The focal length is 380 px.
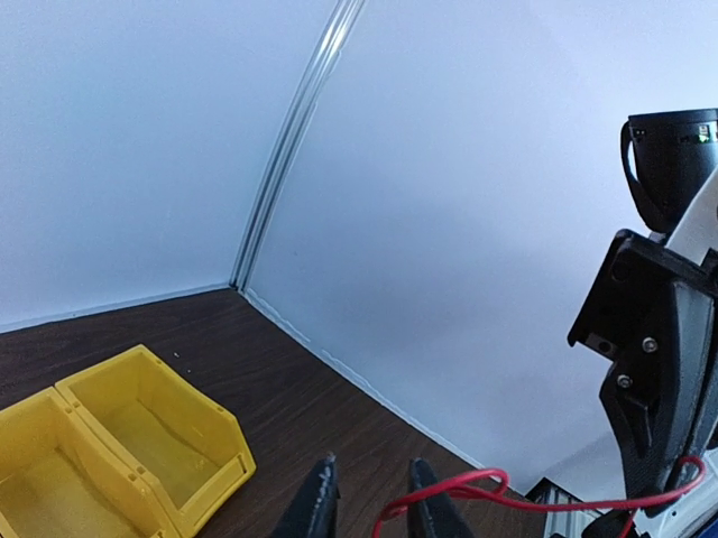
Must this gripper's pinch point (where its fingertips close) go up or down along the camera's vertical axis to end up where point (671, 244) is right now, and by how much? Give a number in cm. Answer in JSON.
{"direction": "up", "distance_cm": 6.9}

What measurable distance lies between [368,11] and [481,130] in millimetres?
323

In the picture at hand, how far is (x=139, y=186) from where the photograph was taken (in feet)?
1.555

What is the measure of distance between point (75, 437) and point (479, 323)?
1.764 ft

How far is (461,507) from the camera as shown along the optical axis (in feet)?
1.438

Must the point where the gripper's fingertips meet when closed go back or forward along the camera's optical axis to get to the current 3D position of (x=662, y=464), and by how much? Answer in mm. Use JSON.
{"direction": "back", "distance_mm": 19}

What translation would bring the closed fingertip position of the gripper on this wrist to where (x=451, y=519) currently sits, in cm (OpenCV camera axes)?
(1.5, -0.6, -3.0)

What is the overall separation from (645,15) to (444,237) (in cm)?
49.9

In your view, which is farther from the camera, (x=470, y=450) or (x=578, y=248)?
(x=470, y=450)

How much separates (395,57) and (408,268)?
1.192ft

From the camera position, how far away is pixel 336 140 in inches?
25.15

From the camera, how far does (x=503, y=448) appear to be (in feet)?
1.841

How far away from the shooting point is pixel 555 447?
20.54 inches

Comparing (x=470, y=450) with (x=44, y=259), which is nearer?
(x=44, y=259)

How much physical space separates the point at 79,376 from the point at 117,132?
0.317 meters

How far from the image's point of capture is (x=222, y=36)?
17.62 inches

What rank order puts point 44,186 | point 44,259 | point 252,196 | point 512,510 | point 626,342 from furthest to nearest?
1. point 252,196
2. point 512,510
3. point 44,259
4. point 44,186
5. point 626,342

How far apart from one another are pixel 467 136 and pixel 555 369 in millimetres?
379

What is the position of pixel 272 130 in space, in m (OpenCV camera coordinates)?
(-0.178, -0.277, 0.645)

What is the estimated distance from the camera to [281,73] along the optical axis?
22.92 inches

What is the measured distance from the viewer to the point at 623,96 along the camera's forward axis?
1.365ft

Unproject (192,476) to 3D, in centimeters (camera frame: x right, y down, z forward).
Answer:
(-18.3, 20.4, 32.8)

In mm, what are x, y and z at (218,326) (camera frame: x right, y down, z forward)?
(-248, 76, 588)

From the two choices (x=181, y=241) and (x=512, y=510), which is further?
(x=181, y=241)

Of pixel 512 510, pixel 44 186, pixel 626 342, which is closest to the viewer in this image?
pixel 626 342

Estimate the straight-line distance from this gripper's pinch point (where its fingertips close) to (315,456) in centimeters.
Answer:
38.7

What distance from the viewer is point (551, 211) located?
1.614ft
